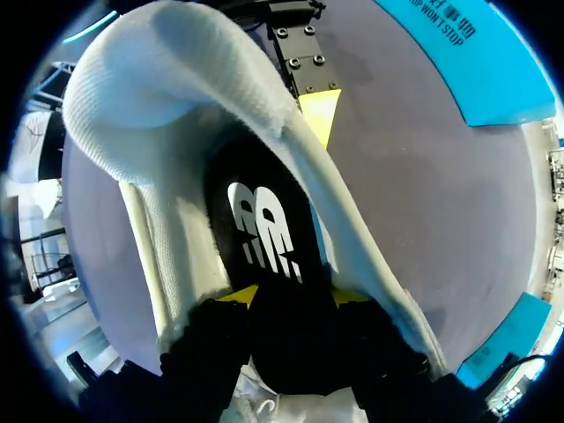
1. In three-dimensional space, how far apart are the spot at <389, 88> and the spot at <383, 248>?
About 139 millimeters apart.
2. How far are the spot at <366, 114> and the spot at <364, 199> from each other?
Around 69 millimeters, point to point.
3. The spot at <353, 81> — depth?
The spot at <353, 81> sits about 119 millimeters away.
